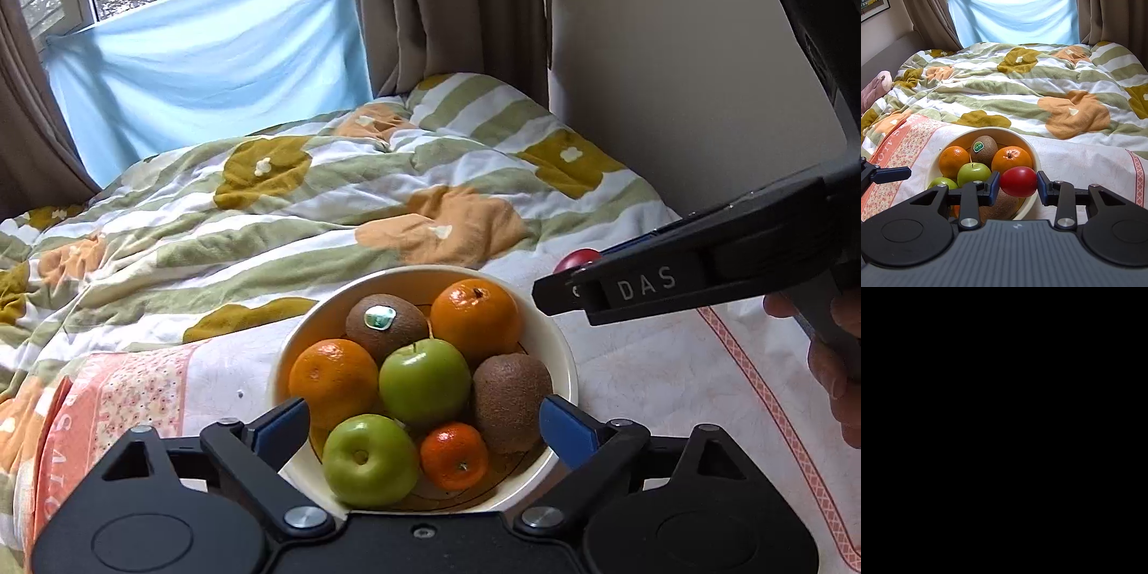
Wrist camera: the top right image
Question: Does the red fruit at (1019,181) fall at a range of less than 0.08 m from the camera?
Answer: No.

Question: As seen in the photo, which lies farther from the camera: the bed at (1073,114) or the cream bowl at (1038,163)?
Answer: The bed.

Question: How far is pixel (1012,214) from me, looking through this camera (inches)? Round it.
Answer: 8 in.

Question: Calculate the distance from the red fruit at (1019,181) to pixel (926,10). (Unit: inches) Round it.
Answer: 67 in.

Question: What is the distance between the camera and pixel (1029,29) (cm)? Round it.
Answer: 114 cm.

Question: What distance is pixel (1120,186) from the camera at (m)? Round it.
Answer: 0.21 m.

